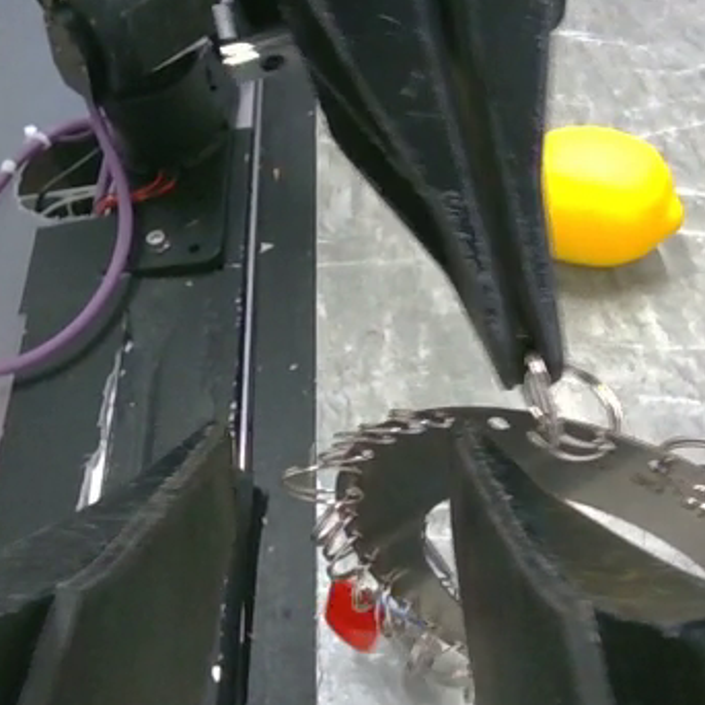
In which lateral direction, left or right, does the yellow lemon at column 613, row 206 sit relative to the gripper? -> Right, as far as I can tell.
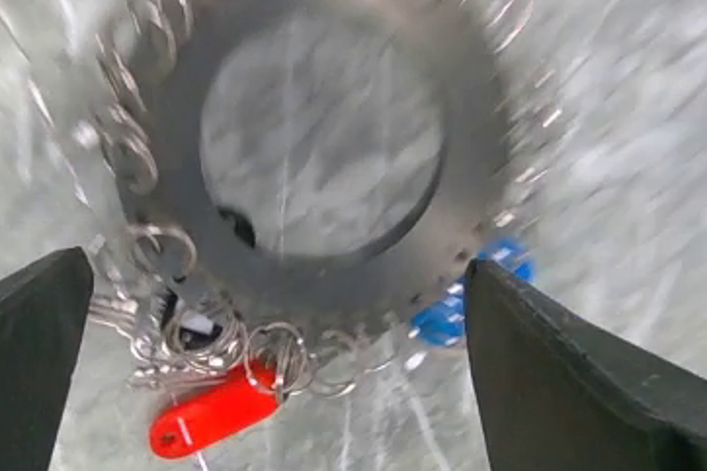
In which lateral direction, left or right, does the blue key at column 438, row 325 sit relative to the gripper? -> Right, as far as I can tell.
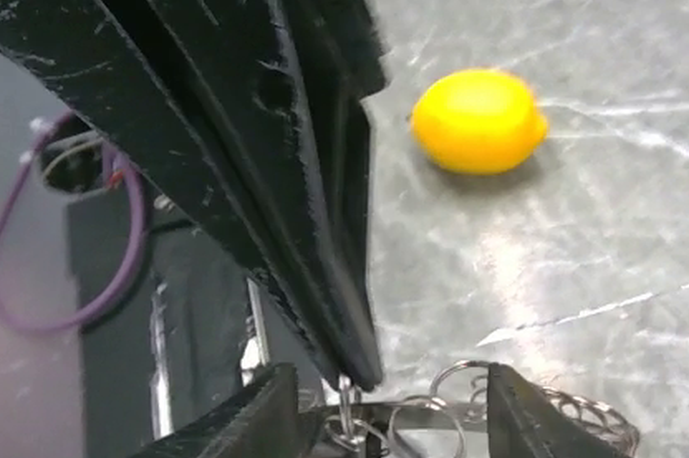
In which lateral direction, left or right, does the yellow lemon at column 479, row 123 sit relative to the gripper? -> Right, as far as I can tell.
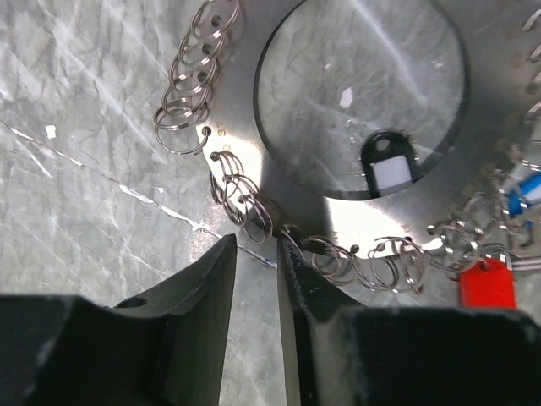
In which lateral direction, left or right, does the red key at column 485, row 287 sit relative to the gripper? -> Right, as far as I can tell.
